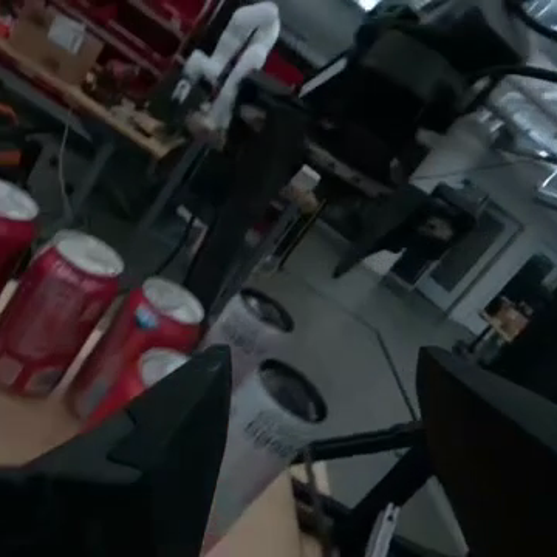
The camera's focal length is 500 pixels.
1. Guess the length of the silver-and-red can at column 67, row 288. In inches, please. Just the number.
5.1
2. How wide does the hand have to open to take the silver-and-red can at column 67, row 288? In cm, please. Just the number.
5.8
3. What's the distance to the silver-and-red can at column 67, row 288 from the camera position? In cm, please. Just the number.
35.1
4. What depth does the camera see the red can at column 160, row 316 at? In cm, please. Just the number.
37.6
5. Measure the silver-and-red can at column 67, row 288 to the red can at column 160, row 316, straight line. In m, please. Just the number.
0.068
